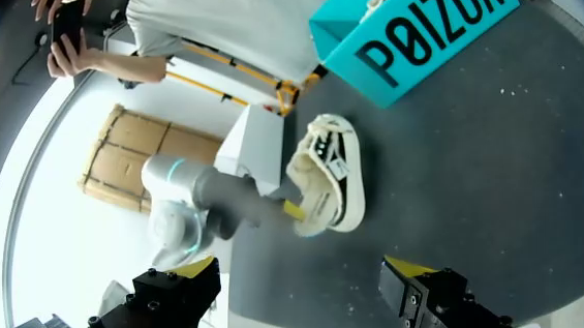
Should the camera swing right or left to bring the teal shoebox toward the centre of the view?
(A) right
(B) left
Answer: (A) right
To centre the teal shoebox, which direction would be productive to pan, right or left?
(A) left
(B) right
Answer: (B) right
